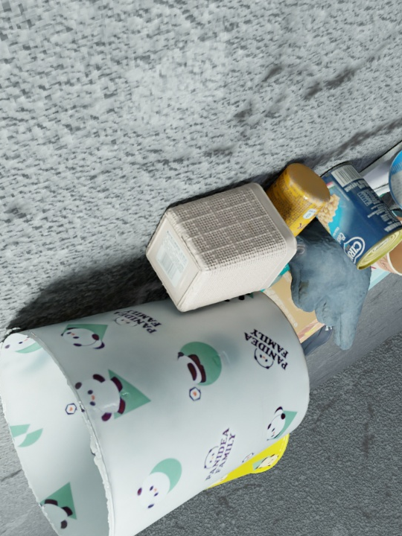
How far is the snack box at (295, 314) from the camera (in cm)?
110.1
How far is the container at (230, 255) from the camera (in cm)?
67.7
